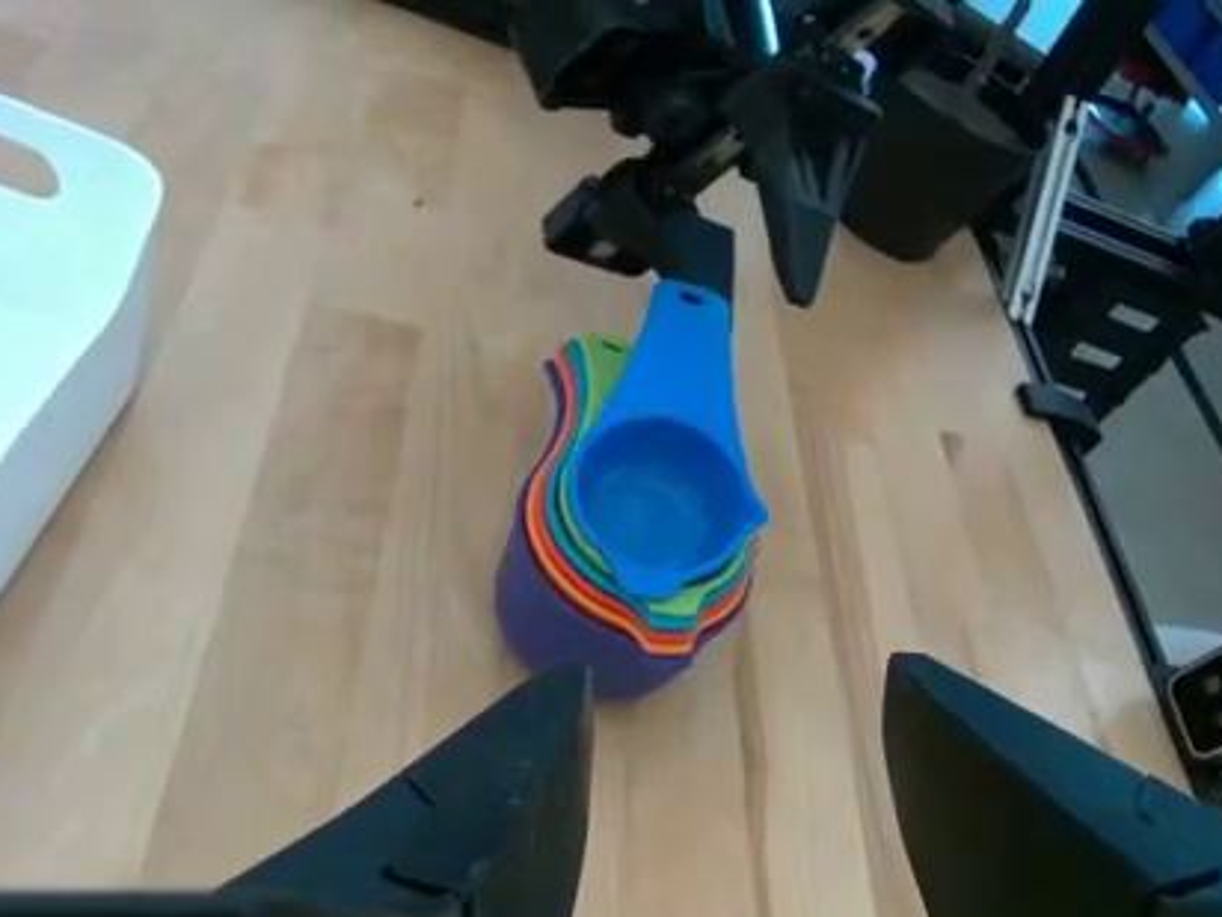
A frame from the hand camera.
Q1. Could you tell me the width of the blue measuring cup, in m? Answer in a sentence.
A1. Width-wise, the blue measuring cup comes in at 0.058 m.

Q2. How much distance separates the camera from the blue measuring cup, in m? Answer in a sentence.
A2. The blue measuring cup has a depth from the camera of 0.330 m.

